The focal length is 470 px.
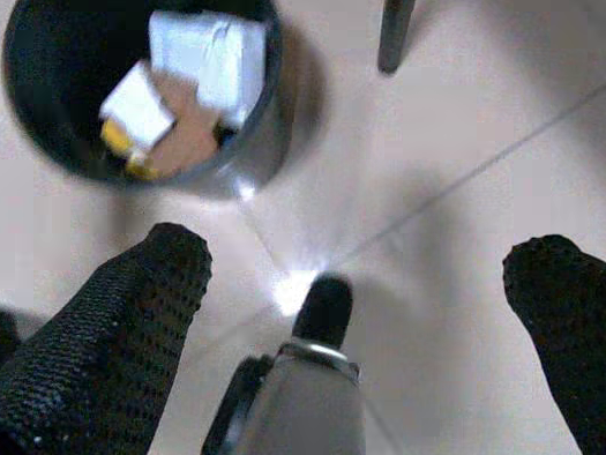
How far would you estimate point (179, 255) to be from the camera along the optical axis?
0.275ft

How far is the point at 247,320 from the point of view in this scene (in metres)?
0.646

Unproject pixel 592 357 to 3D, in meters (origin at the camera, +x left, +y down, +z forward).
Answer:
(-0.045, 0.020, 0.071)

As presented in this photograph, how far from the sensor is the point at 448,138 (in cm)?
62.4

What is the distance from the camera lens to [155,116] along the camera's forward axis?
0.532 metres

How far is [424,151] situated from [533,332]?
56.7 cm

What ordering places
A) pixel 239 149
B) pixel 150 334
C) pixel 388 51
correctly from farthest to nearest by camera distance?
pixel 388 51
pixel 239 149
pixel 150 334

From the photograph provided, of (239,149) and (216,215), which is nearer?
(239,149)

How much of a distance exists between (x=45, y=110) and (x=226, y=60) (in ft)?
0.633

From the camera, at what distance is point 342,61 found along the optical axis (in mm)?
644

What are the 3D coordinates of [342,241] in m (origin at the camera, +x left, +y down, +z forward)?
(-0.054, 0.020, 0.636)

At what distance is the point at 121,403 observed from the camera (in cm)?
6.5

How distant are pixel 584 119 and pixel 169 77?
0.544m

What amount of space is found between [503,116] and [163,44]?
1.473 ft

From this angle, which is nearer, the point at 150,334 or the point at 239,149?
the point at 150,334

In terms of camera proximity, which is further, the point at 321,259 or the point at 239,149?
the point at 321,259

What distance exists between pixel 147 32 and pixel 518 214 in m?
0.532

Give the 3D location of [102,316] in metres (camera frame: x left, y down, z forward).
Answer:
(0.027, 0.012, 0.064)

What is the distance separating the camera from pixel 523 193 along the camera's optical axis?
2.014 ft

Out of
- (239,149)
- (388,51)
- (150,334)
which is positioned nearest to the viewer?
(150,334)

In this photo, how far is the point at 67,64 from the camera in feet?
1.648

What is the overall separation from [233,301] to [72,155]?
0.285 metres

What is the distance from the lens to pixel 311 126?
2.127 ft
